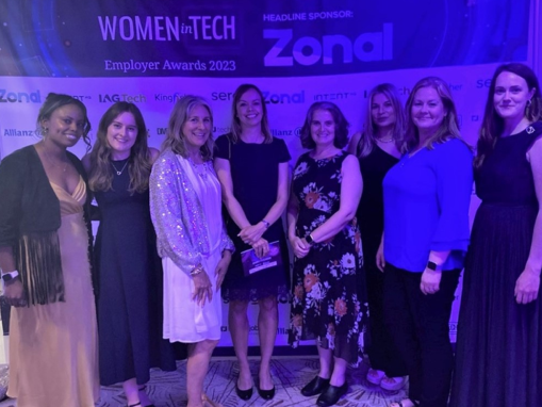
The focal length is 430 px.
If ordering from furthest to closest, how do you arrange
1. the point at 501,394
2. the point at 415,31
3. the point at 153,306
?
the point at 415,31, the point at 153,306, the point at 501,394

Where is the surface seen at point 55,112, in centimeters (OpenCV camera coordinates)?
(-105, -44, 214)

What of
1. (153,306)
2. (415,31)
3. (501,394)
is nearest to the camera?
(501,394)

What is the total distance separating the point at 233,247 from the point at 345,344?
81 centimetres

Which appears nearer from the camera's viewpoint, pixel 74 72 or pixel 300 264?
pixel 300 264

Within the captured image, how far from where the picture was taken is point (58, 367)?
218cm

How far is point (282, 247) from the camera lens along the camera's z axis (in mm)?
2562

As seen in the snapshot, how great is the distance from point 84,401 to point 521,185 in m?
2.32

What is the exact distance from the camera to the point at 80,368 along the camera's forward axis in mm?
2214

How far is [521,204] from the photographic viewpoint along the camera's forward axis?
183cm

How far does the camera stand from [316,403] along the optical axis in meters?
2.46

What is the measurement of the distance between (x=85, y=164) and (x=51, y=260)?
51cm

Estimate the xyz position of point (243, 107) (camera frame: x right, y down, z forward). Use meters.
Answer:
(-0.15, -0.54, 2.40)

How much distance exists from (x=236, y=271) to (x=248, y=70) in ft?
4.42

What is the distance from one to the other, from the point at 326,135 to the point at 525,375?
146cm

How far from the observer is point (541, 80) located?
9.92ft

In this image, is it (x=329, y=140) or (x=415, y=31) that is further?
(x=415, y=31)

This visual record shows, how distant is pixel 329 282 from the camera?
2.32 metres

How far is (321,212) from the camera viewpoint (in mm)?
2311

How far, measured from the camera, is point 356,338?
230 cm

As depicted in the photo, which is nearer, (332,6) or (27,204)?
(27,204)

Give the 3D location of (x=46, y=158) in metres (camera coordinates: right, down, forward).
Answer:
(-1.09, -0.22, 2.14)

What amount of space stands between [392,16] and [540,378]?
2.24 metres
